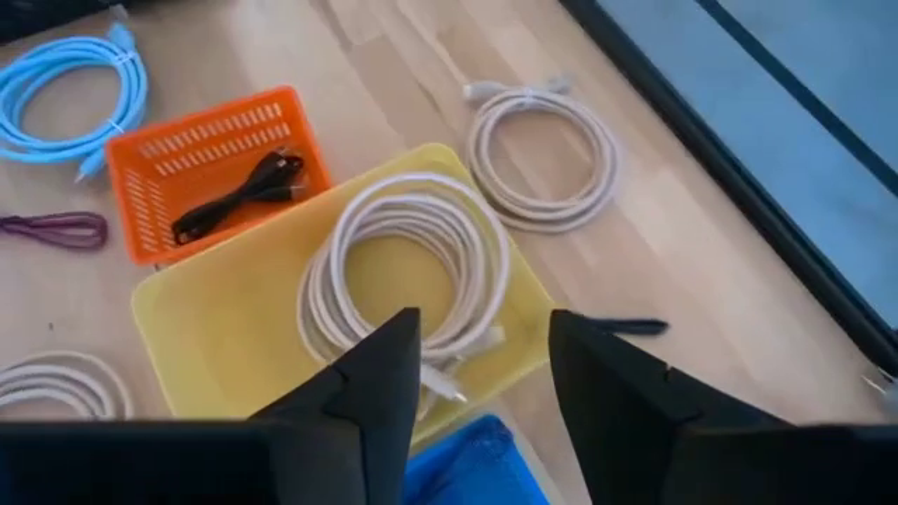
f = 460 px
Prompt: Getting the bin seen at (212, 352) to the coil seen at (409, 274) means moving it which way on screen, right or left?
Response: Right

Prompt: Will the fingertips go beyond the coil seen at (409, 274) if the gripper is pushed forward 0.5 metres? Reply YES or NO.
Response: YES

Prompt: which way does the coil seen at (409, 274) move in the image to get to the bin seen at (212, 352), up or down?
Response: Down

